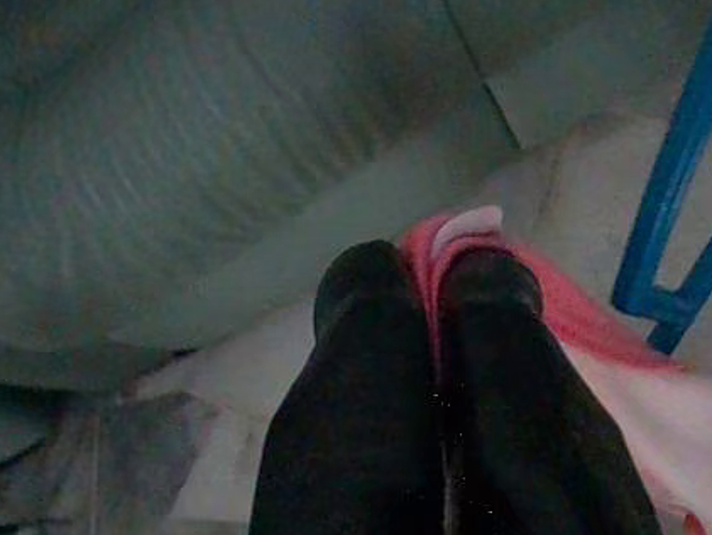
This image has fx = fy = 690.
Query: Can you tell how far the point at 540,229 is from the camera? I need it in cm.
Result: 79.0
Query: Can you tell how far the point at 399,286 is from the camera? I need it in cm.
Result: 8.0
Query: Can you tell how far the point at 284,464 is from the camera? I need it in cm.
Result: 6.1
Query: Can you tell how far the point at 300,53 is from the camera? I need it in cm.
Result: 51.1
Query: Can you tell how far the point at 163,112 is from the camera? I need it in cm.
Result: 54.0
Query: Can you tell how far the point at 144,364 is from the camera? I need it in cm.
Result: 92.1
